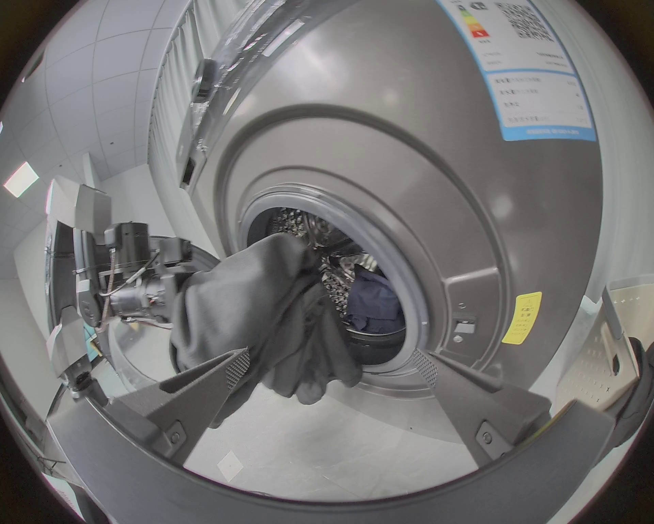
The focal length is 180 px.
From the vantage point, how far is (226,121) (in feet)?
0.486

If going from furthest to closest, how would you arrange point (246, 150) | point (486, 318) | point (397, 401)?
point (397, 401) > point (246, 150) > point (486, 318)

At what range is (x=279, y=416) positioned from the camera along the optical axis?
49.5 cm

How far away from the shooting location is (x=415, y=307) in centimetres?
14.7

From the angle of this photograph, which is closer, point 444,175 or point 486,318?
point 444,175

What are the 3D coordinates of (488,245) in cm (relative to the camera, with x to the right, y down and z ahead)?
(10.1, -1.0, 8.8)

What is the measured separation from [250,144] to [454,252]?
21.5cm

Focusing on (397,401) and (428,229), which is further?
(397,401)

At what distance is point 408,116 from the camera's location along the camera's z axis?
0.077 meters

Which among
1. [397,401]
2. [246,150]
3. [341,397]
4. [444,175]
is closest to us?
[444,175]

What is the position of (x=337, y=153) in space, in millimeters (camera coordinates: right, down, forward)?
(7, -81, 119)

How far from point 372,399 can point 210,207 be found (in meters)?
0.512

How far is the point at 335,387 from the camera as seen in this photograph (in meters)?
0.417

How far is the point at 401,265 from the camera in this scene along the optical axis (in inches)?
5.36

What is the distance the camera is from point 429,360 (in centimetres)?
8.3

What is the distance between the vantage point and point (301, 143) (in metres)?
0.130

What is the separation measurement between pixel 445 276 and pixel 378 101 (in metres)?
0.129

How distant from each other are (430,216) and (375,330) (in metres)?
0.307

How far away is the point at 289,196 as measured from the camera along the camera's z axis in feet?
0.541

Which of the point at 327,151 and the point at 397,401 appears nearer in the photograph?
the point at 327,151

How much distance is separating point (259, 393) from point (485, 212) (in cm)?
86.8

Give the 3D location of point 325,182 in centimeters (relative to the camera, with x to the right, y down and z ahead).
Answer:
(-0.2, -6.7, 14.2)

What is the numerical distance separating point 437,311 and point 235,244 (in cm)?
33.9
